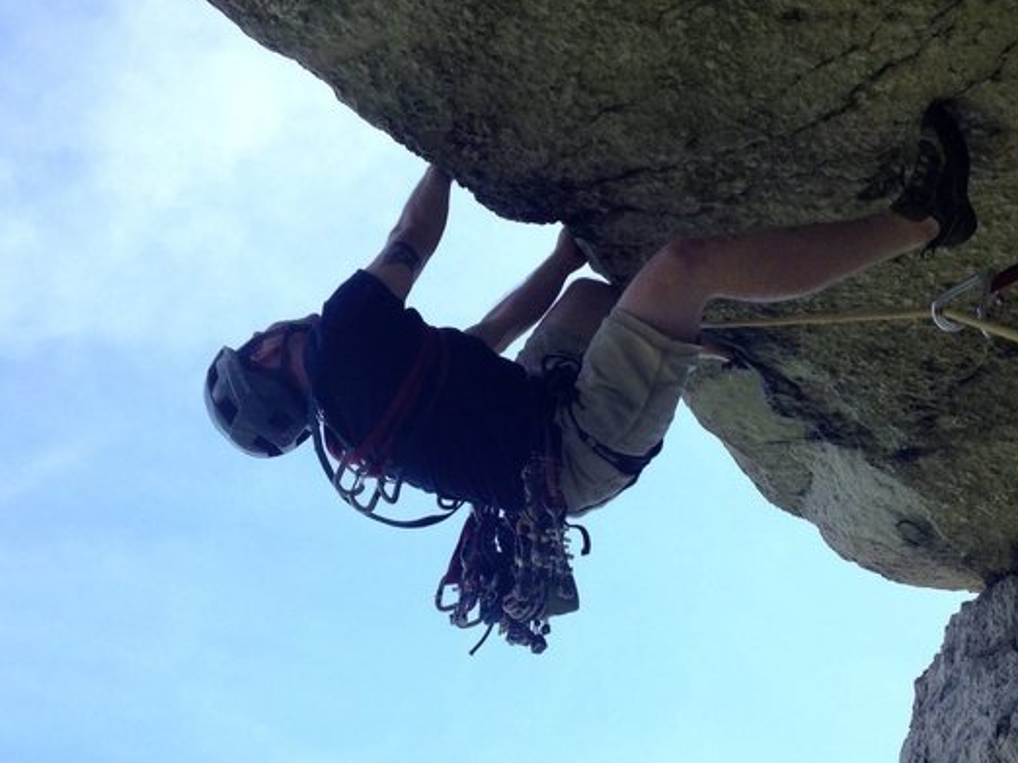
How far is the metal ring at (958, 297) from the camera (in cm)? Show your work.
Opposite edges: (932, 323), (992, 276)
Physical span ≈ 13.7 cm
Span in the image = √((992 − 932)² + (323 − 276)²) = 76 px
Focal length ≈ 1700 px
Depth = focal length × physical span ÷ span in the image = 1700 × 13.7 ÷ 76 = 306.4 cm
